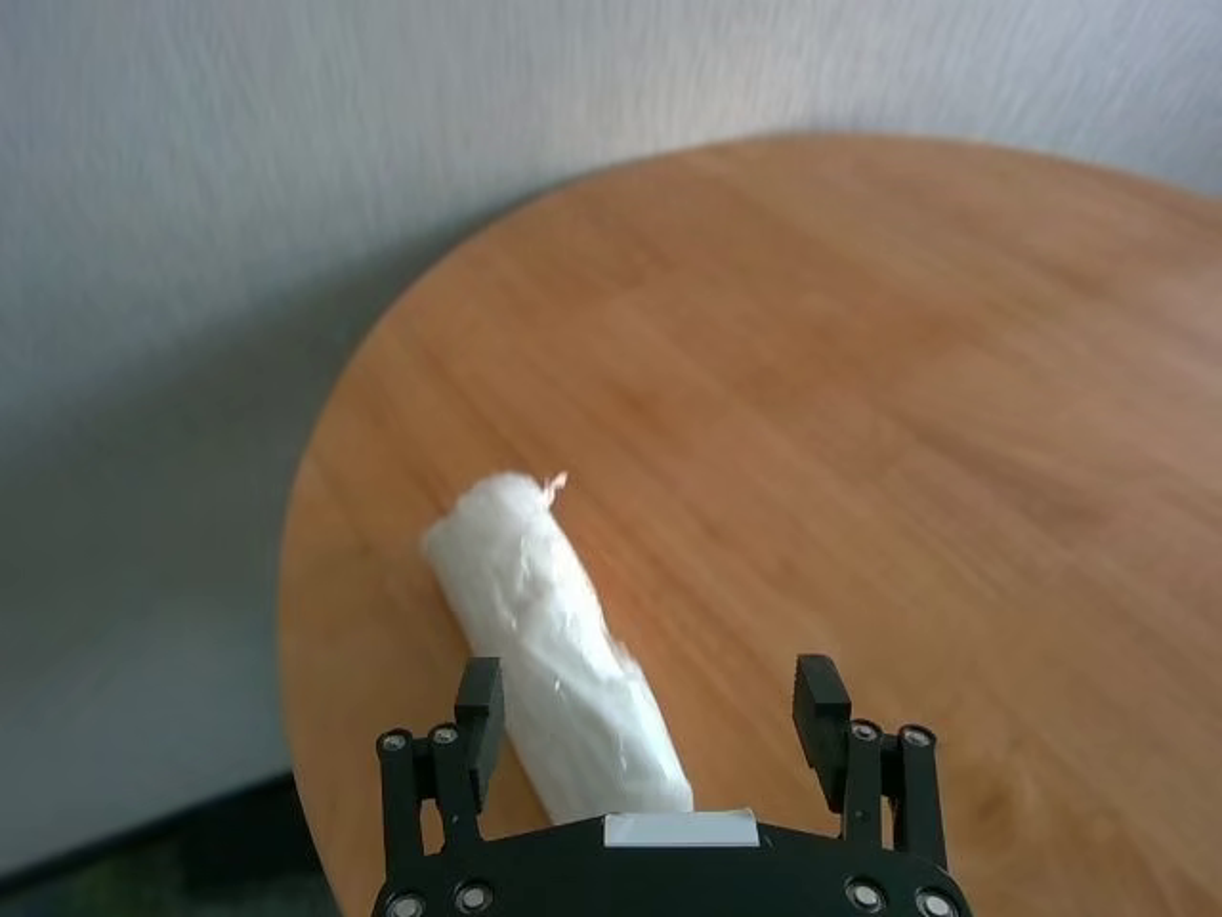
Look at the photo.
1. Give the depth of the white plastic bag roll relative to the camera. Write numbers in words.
Two hundred thirteen millimetres.
